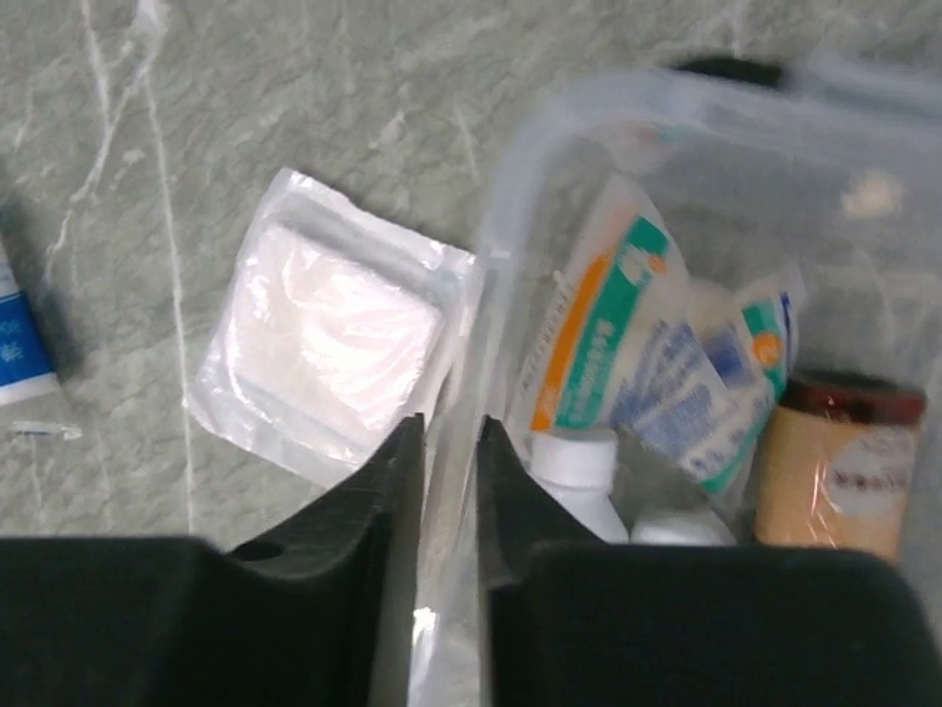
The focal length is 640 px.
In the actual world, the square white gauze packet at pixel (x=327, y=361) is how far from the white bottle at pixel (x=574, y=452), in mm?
about 99 millimetres
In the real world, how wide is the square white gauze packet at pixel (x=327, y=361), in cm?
about 8.6 centimetres
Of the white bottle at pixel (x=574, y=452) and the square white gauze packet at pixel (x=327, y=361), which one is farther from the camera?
the square white gauze packet
